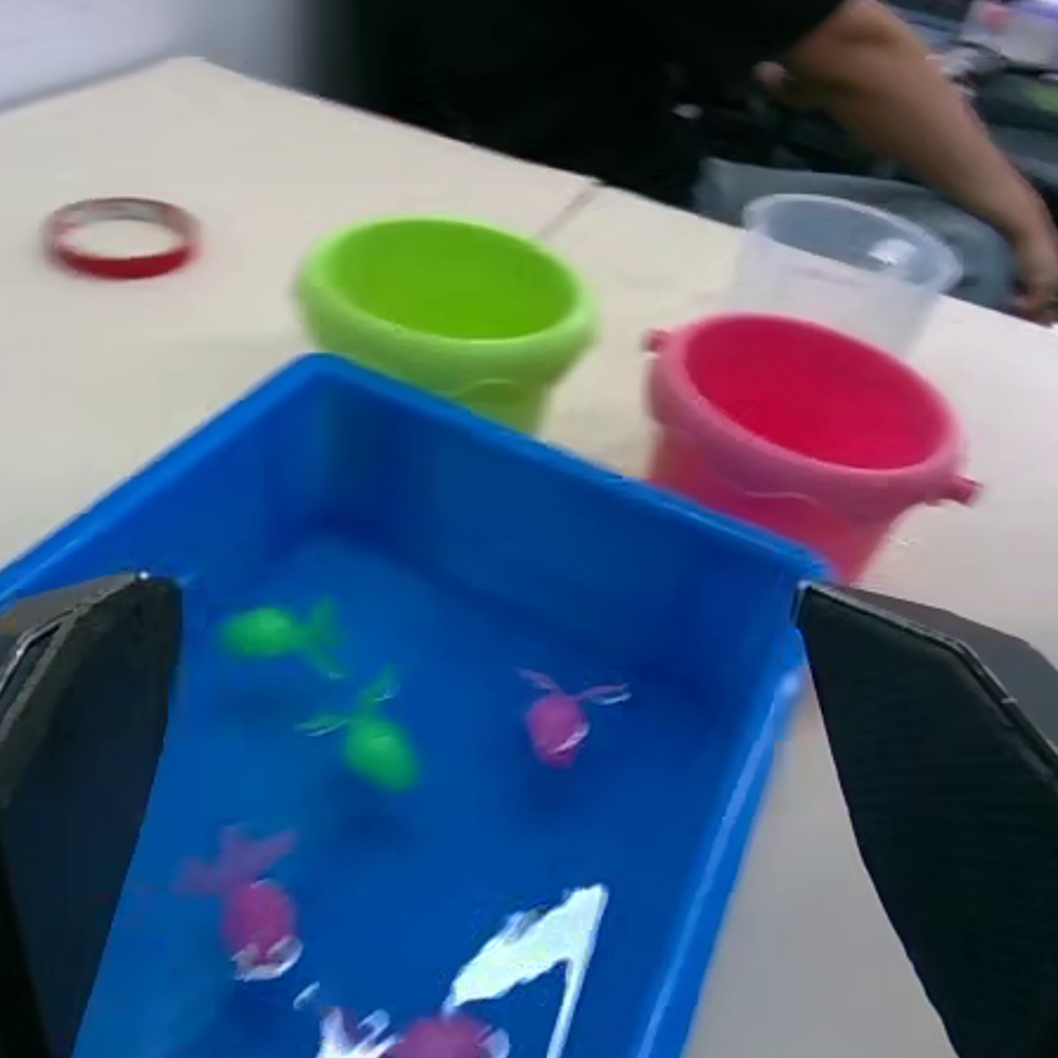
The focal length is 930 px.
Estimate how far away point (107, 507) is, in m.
0.254
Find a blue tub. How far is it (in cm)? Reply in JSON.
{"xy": [521, 893], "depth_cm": 25.5}
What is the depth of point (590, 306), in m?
0.364
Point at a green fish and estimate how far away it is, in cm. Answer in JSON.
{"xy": [379, 751], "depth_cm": 27.4}
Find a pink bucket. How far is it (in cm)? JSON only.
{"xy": [810, 396], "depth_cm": 37.0}
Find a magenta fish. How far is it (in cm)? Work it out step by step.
Position in the image: (259, 924)
Opposite edges: (232, 827), (243, 978)
Span in pixels = √((243 - 232)² + (978 - 827)²) = 151 px
True span ≈ 4.1 cm
Distance = focal length · true span / span in pixels = 930 · 4.1 / 151 = 25.3 cm
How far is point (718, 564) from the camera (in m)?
0.278
